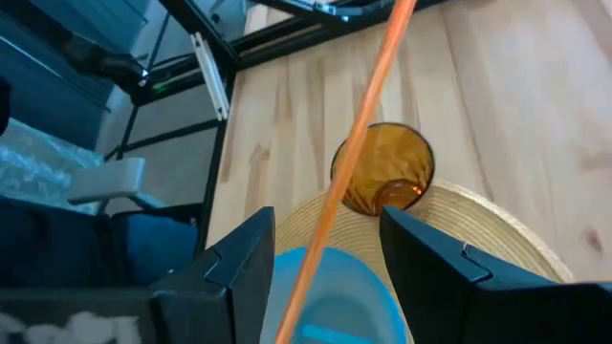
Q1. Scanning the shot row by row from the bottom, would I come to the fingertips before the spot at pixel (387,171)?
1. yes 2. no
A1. 1

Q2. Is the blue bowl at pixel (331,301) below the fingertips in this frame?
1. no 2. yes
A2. 2

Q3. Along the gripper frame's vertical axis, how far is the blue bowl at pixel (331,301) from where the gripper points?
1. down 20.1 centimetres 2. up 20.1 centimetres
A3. 1

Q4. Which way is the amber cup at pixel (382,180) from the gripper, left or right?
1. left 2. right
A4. 2

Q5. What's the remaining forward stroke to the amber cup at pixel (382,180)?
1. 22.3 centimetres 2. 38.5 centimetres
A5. 1

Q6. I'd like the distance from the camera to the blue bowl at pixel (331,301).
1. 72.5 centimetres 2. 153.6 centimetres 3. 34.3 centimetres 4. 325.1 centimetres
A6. 3

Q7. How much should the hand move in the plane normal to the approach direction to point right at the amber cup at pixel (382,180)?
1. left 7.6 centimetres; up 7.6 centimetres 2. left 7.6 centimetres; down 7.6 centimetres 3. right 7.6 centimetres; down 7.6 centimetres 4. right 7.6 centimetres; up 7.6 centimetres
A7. 3

